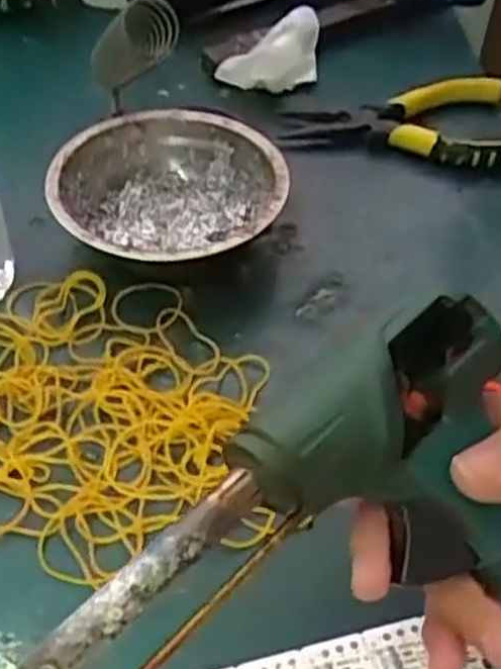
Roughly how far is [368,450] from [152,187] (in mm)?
268

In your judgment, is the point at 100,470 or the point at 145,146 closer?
the point at 100,470

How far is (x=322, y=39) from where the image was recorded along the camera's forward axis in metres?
0.546

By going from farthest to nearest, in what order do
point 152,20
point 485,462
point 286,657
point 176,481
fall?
point 152,20 > point 176,481 > point 286,657 > point 485,462

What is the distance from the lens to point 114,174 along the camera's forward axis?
1.497 feet

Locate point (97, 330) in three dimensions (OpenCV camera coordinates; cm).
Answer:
(-8.0, -0.1, 40.7)

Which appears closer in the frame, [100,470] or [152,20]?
[100,470]

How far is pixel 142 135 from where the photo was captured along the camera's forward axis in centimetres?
46.2

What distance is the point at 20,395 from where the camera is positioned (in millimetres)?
367

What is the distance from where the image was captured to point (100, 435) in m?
0.357

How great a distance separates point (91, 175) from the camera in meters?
0.448

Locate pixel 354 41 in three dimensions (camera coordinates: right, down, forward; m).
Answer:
(0.066, -0.190, 0.554)

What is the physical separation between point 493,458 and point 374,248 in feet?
0.730

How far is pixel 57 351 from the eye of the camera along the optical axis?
0.403 meters

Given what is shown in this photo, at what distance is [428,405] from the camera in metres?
0.255

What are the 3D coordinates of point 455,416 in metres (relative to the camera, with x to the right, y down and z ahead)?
(0.062, 0.026, 0.246)

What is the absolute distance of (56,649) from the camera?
191 millimetres

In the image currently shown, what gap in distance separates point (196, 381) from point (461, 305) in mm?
161

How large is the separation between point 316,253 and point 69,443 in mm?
177

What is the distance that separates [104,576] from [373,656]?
0.111 metres

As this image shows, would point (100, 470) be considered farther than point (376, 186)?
No

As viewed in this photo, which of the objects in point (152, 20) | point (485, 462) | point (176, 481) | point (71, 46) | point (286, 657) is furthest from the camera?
point (71, 46)

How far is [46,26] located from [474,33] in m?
0.302
